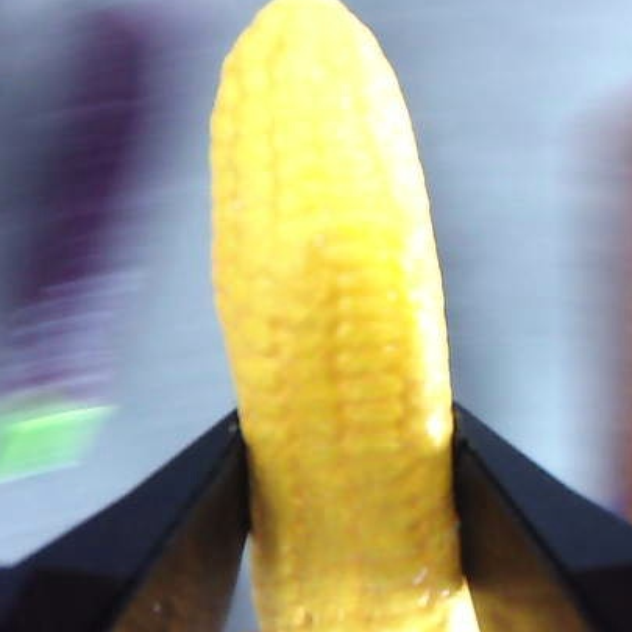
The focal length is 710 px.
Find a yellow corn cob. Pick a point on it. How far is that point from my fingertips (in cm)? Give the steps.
Where the fingertips would meet: at (348, 428), depth ≈ 13.3 cm
Yellow corn cob: at (325, 259), depth ≈ 10.0 cm
Ahead = object depth - fingertip depth = 10.0 - 13.3 = -3.3 cm
Right of the fingertips ≈ -0.3 cm
Down from the fingertips ≈ -3.0 cm
Distance = √(ahead² + right² + down²) = √((-3.3)² + (-0.3)² + (-3.0)²) = 4.5 cm
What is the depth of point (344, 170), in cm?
10.1
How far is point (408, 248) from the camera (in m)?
0.10
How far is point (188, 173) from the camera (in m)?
0.31
